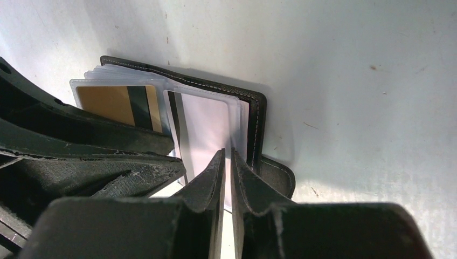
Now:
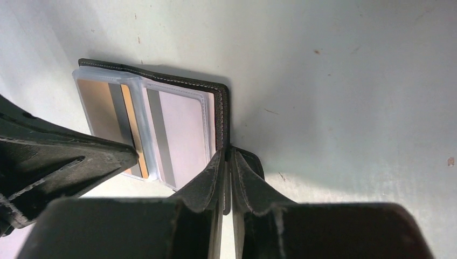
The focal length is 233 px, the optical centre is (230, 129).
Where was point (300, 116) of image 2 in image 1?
[345, 133]
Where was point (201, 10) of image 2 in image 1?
[242, 14]
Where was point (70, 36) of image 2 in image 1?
[91, 31]
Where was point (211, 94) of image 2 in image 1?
[247, 103]
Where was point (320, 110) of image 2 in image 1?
[369, 129]
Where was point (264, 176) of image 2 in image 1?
[295, 190]
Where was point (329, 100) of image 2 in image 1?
[381, 119]
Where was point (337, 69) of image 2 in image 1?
[396, 88]
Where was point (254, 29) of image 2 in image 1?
[302, 38]
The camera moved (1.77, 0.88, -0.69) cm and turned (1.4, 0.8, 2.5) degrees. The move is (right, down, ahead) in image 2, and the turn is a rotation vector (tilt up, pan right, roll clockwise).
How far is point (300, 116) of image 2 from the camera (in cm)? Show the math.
Same point in image 1: (345, 133)
Lens distortion: small
With the camera's turn undone = (345, 133) rotated by (-1.4, -0.8, -2.5) degrees = (341, 134)
Shift in x = 341 − 300 = 41 px
Pixels from centre = 341 − 230 = 111 px
Depth = (focal length × move right − pixels from centre × move ahead) ÷ shift = (233 × 1.77 − 111 × (-0.69)) ÷ 41 = (412.41 − (-76.59)) ÷ 41 = 489 ÷ 41 = 11.9 cm
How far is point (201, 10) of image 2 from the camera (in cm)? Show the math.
Same point in image 1: (242, 14)
Lens distortion: small
With the camera's turn undone = (242, 14) rotated by (-1.4, -0.8, -2.5) degrees = (234, 21)
Shift in x = 234 − 201 = 33 px
Pixels from centre = 234 − 230 = 4 px
Depth = (focal length × move right − pixels from centre × move ahead) ÷ shift = (233 × 1.77 − 4 × (-0.69)) ÷ 33 = (412.41 − (-2.76)) ÷ 33 = 415.17 ÷ 33 = 12.6 cm
